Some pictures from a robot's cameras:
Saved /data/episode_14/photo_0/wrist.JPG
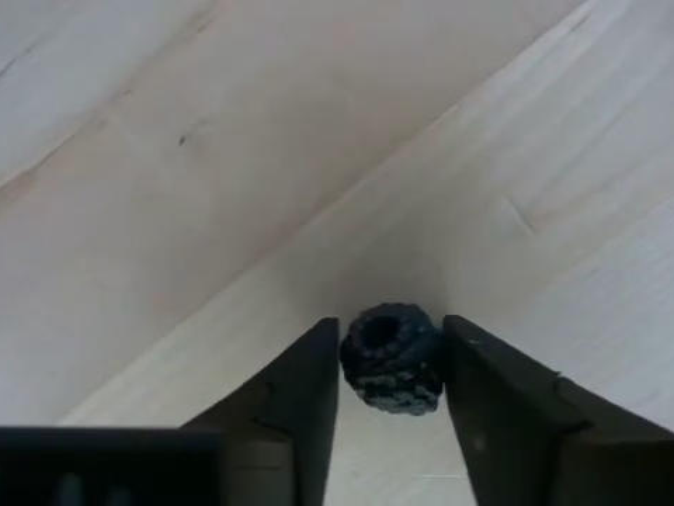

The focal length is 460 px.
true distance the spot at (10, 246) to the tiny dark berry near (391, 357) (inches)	3.6
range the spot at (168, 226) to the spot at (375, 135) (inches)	2.0
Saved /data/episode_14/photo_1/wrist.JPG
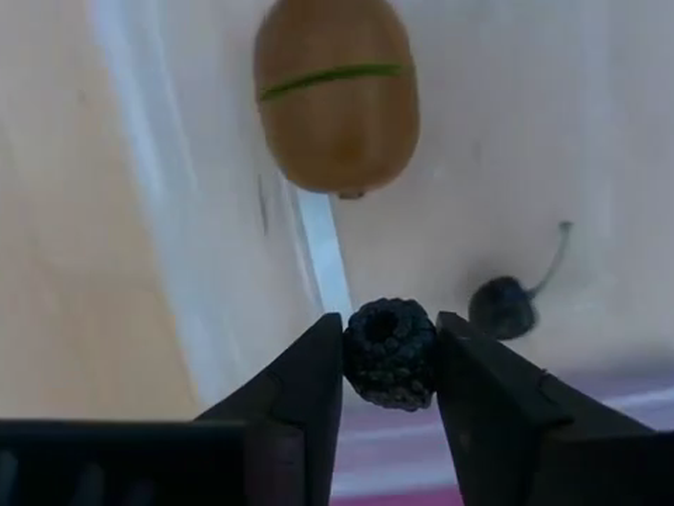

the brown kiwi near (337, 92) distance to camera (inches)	5.1
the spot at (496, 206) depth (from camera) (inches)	7.1
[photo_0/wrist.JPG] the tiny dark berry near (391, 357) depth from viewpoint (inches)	3.6
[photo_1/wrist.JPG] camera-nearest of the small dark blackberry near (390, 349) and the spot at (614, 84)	small dark blackberry near (390, 349)
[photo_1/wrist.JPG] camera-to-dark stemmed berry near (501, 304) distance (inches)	7.1
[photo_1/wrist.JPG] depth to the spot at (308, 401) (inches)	2.6
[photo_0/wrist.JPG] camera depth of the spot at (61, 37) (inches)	3.7
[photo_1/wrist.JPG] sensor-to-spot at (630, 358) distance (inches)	7.7
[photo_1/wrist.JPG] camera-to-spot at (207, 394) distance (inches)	8.1
